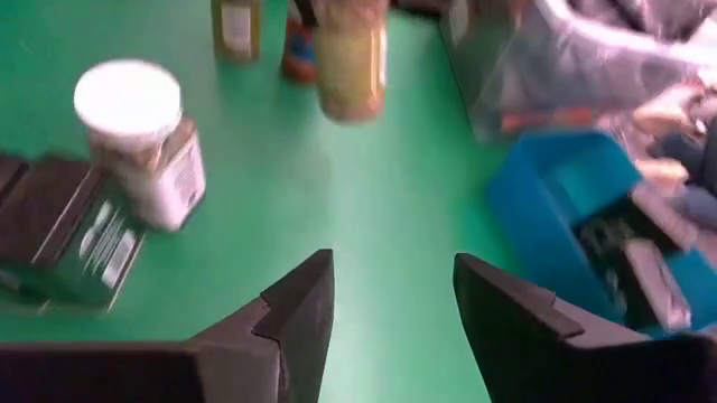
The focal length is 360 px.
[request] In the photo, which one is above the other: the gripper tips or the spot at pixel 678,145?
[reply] The spot at pixel 678,145.
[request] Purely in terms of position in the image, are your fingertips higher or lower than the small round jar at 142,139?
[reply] Lower.
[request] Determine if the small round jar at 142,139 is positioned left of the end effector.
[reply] Yes.
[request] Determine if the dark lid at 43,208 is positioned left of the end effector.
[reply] Yes.
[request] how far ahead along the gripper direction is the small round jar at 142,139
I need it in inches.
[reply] 3.1 in.
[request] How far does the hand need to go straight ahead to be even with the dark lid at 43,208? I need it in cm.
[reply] 5.7 cm.
